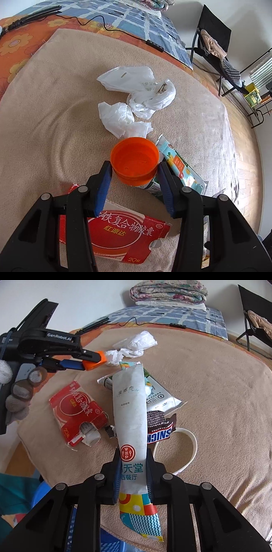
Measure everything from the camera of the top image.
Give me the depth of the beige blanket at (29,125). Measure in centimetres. Approximately 12.8 cm.
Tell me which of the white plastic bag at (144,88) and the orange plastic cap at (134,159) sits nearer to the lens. The orange plastic cap.
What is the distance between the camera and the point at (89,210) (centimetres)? Approximately 6.3 cm.
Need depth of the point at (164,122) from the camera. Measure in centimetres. Approximately 23.7 cm.
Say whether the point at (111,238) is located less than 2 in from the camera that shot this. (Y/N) N.
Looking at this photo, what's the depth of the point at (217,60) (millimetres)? Approximately 622 mm.
